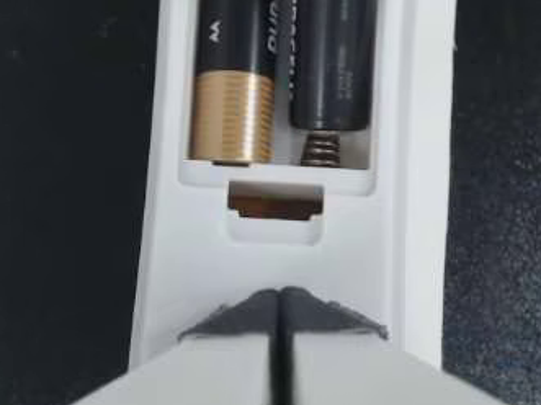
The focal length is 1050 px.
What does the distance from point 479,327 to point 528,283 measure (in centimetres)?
1.2

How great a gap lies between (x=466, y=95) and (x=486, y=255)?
30mm

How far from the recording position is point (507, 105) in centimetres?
19.4

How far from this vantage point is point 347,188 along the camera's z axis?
0.543 feet

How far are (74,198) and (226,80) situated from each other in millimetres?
44

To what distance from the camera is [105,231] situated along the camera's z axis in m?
0.193

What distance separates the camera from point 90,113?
0.196 metres

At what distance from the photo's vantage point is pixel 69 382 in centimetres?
18.9

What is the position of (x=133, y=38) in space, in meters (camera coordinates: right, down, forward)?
(-0.026, -0.031, 0.197)

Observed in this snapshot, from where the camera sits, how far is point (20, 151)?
195 millimetres

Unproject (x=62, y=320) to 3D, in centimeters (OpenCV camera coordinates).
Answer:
(-3.8, 2.2, 19.1)

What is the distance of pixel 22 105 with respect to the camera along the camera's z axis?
0.196 meters

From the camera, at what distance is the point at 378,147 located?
168 mm

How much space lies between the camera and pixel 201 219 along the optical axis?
16.3cm

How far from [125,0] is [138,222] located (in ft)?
0.138

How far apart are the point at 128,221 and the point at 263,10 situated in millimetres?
48

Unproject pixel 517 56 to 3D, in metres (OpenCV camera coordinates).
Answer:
(0.046, -0.027, 0.195)
